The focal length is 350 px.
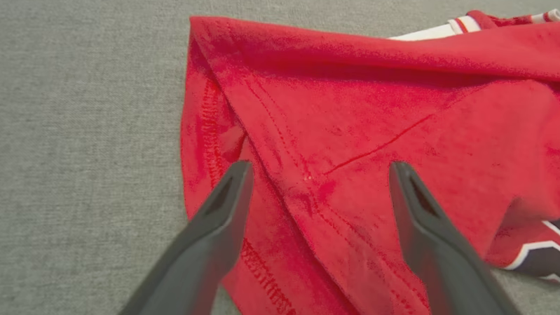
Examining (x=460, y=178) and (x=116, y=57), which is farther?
(x=116, y=57)

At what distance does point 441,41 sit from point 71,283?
18.7 cm

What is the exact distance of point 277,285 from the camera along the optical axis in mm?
129

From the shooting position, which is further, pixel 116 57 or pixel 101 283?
pixel 116 57

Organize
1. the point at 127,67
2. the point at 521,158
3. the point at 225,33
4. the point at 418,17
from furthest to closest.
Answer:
1. the point at 418,17
2. the point at 127,67
3. the point at 225,33
4. the point at 521,158

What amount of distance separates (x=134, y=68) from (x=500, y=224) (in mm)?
185

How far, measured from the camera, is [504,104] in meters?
0.14

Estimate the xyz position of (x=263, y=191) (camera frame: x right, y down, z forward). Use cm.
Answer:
(-0.6, 1.4, 14.1)

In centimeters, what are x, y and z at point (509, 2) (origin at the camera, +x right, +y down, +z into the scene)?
(22.2, -15.1, 30.7)

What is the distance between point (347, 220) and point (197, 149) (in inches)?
2.91

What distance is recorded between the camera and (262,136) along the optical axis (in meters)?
0.15

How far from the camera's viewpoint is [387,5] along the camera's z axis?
260 millimetres

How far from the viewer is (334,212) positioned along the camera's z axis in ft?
0.43

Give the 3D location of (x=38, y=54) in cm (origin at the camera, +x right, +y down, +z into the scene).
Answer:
(-12.6, -5.4, 18.7)

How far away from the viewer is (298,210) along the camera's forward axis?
0.428 feet

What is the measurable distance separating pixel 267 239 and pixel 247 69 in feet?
0.26

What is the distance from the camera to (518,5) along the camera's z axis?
0.31 meters

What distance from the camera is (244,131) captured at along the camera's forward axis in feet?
0.50

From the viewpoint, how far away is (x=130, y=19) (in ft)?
0.69

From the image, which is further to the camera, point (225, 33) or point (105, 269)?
point (225, 33)

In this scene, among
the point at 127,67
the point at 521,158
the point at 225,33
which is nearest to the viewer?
the point at 521,158

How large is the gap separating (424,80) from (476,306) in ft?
0.40

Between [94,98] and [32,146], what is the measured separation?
1.36 inches
